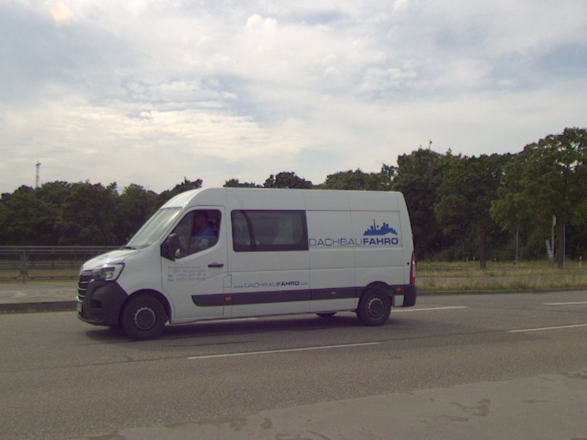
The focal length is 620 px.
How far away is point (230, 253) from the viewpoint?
33.2ft

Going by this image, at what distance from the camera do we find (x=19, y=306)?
522 inches

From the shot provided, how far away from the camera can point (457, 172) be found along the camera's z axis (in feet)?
194

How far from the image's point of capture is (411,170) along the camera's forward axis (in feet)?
228

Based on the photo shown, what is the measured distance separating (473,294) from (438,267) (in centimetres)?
652

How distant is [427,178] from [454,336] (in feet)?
189

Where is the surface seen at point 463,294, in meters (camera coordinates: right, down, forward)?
(4.81, 2.06, 17.87)

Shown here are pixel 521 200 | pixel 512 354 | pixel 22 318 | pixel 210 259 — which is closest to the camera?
pixel 512 354

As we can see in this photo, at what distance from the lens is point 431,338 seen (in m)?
9.33

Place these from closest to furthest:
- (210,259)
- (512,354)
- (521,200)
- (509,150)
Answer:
(512,354)
(210,259)
(521,200)
(509,150)

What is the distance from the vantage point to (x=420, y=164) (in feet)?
229

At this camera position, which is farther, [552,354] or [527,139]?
[527,139]

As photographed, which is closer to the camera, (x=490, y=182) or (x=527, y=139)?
(x=527, y=139)

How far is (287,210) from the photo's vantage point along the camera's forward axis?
1067cm

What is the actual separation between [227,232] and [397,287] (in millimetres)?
3346

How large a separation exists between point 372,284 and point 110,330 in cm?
475

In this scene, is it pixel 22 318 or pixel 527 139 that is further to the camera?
pixel 527 139

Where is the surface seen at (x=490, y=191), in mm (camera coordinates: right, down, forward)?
(17715, -2476, 57099)

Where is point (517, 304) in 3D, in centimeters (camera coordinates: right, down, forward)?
(527, 193, 1495)

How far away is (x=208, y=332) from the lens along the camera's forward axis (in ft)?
31.9

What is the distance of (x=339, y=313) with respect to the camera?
487 inches

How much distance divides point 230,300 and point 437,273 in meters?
4.40

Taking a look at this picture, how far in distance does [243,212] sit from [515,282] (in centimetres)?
1463
